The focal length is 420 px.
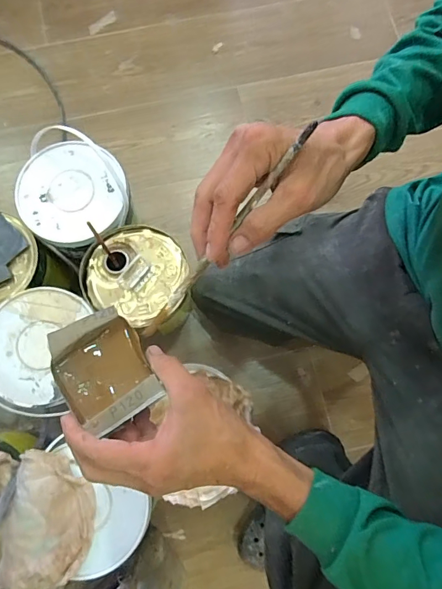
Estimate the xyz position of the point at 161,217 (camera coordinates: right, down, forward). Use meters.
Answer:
(-0.128, -0.164, 0.889)

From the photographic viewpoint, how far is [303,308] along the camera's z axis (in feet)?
1.977

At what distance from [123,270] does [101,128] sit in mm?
446

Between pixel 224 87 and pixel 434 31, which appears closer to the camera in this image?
pixel 434 31

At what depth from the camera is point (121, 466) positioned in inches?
11.37

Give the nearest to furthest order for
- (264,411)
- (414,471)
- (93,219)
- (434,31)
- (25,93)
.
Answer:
(434,31) → (414,471) → (93,219) → (264,411) → (25,93)

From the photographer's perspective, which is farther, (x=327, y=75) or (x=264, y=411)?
(x=327, y=75)

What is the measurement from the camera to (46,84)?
953 mm

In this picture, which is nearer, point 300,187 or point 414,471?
point 300,187

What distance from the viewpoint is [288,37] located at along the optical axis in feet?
3.258

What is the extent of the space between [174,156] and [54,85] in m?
0.335

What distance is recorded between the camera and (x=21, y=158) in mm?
905

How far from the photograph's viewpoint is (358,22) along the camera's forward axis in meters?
1.001

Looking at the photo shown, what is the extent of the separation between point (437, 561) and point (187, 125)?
2.903 ft

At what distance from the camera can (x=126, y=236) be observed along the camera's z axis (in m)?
0.668

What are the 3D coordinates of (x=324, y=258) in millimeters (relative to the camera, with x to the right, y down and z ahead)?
(148, -51, 597)

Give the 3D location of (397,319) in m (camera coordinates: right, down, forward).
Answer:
(0.202, 0.029, 0.479)

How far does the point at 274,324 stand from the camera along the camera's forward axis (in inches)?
25.70

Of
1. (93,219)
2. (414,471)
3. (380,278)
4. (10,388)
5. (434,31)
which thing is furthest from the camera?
(93,219)

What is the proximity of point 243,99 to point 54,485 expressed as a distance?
2.787ft

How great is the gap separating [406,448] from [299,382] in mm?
400

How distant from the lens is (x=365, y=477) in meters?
0.476

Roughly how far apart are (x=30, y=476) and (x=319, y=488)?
0.411 metres
